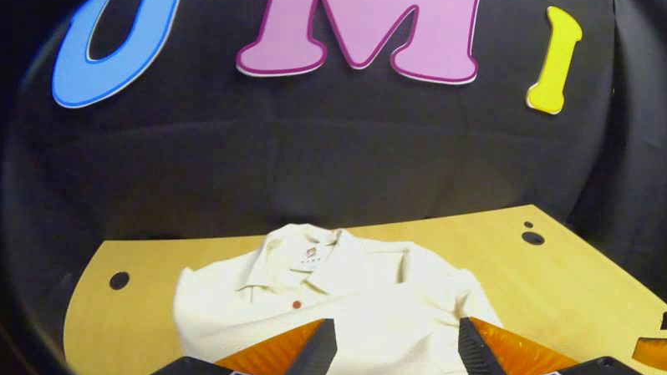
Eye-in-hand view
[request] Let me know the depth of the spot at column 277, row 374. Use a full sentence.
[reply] Looking through the camera, the spot at column 277, row 374 is about 7.8 centimetres away.
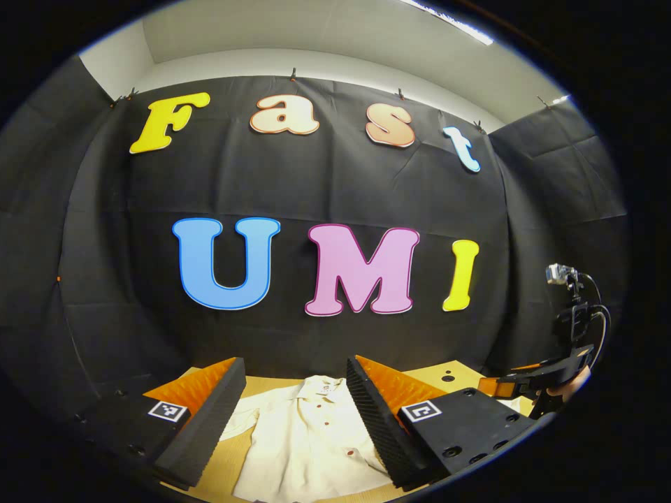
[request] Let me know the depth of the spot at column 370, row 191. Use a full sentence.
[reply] Looking through the camera, the spot at column 370, row 191 is about 67.6 centimetres away.
